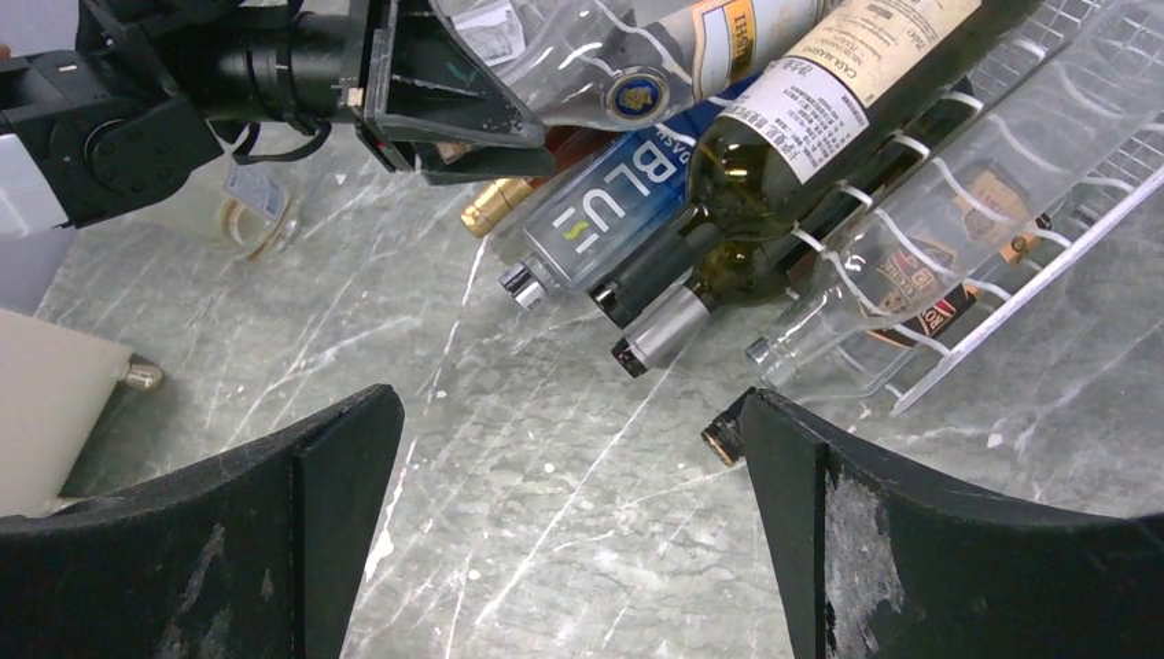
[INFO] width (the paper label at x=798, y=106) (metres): 0.055
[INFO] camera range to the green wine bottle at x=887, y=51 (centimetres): 29.0
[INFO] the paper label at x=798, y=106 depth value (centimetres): 29.1
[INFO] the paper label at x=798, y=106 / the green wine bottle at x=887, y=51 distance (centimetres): 5.2
